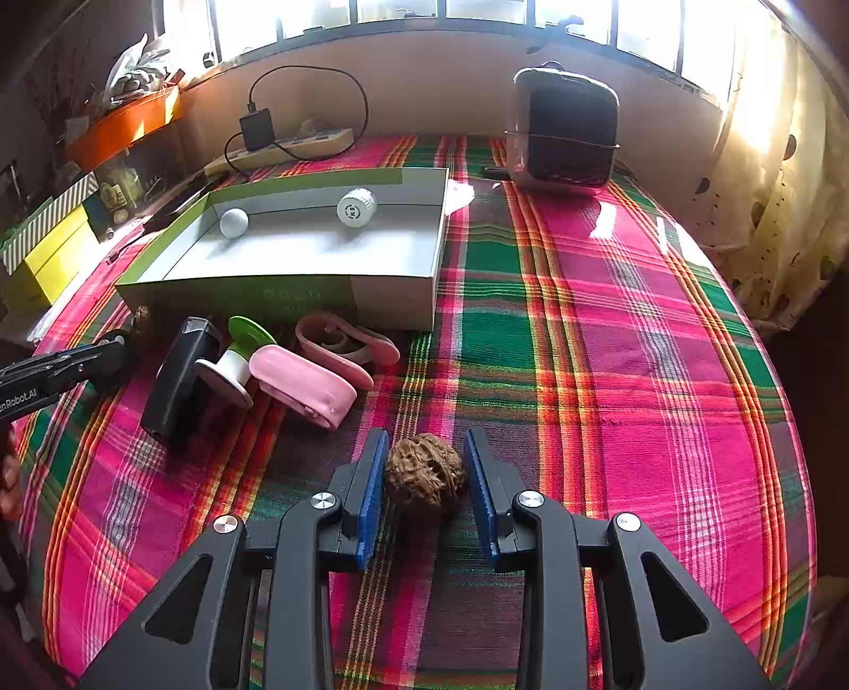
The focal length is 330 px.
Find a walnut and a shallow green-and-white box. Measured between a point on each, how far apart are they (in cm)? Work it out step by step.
Walnut: at (425, 475), depth ≈ 10.0 cm
Shallow green-and-white box: at (296, 262), depth ≈ 21.1 cm
Difference across the image ≈ 13.7 cm
Depth difference = 21.1 - 10.0 = 11.1 cm
Total distance = sqrt(difference across the image^2 + depth difference^2) = sqrt(13.7^2 + 11.1^2) = 17.6 cm
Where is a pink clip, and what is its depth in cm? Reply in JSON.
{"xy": [305, 386], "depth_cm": 12.2}
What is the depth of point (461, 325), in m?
0.17
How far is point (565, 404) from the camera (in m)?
0.14
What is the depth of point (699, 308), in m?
0.18
